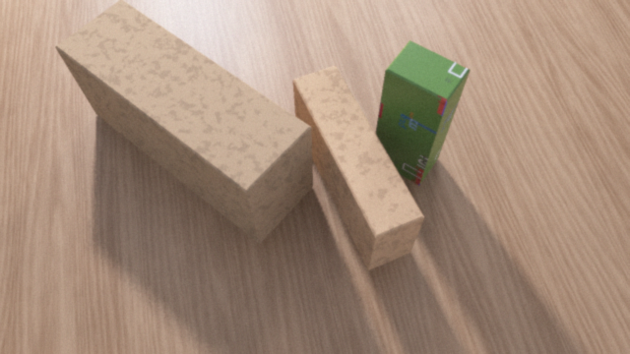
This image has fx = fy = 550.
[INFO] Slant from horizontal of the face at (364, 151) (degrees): 0°
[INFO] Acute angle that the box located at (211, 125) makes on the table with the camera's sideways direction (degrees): 39°
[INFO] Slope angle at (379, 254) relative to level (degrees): 90°
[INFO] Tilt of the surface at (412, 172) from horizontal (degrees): 90°
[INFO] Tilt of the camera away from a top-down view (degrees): 29°
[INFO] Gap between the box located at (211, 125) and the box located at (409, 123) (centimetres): 4 cm
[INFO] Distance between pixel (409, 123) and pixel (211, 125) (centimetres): 9 cm
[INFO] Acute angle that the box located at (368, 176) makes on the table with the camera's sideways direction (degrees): 67°
